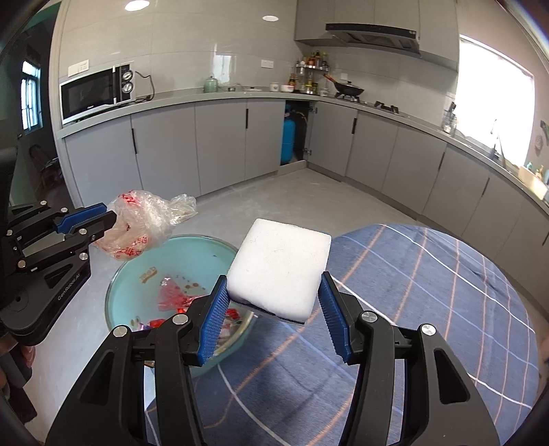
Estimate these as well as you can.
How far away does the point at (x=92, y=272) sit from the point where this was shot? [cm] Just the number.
86.6

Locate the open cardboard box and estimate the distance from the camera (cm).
Not in view

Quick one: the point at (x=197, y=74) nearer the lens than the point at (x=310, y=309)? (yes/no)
No

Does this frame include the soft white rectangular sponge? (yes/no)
Yes

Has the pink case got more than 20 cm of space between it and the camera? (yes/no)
No pink case in this image

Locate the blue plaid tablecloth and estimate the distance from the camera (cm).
(x=429, y=292), 24.8 cm

